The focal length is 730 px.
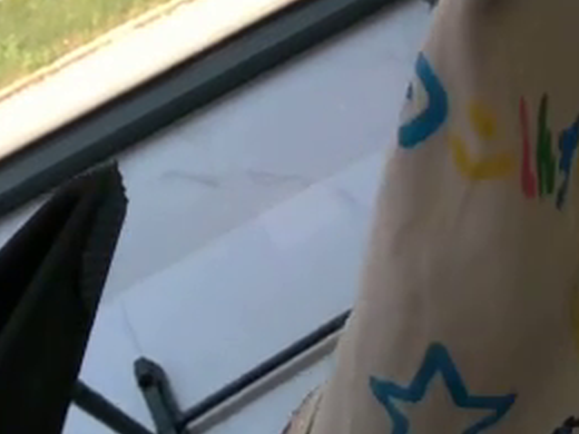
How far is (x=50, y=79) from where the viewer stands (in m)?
1.275

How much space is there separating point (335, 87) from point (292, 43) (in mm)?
117

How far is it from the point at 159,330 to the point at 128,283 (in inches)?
4.10

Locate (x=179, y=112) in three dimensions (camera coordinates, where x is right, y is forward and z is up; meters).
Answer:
(-0.198, 1.345, 0.192)

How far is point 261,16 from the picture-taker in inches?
53.94

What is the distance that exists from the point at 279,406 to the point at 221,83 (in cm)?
59.7

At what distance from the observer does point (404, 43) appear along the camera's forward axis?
1341 mm

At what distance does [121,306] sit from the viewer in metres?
1.208

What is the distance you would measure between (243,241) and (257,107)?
273 mm

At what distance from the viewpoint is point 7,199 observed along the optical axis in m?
1.296

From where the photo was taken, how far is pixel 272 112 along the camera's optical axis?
1.333m

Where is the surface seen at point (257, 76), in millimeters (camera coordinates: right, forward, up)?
(-58, 1378, 265)

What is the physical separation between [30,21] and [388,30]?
630 millimetres

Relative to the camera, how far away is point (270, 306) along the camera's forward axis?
3.770ft

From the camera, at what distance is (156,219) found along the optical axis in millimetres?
1277

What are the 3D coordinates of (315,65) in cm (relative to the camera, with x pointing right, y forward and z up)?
(5.0, 136.3, 28.5)

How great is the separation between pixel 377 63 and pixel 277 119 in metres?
0.213

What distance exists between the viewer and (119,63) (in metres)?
1.304
